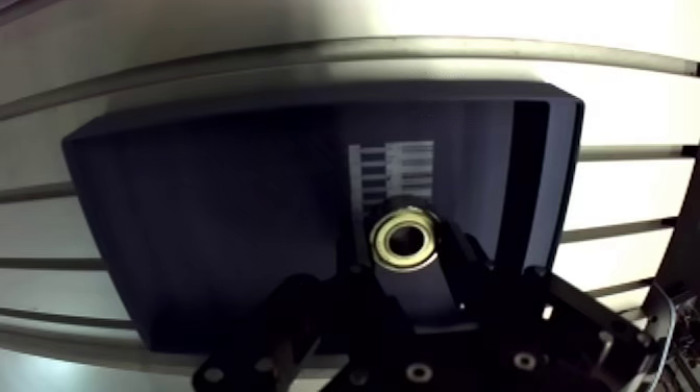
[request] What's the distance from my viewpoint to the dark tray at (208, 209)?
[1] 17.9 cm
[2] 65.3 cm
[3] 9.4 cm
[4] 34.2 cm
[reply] 1
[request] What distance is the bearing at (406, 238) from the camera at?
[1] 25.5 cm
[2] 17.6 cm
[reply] 2
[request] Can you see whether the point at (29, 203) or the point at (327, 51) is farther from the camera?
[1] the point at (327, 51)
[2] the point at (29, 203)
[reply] 2
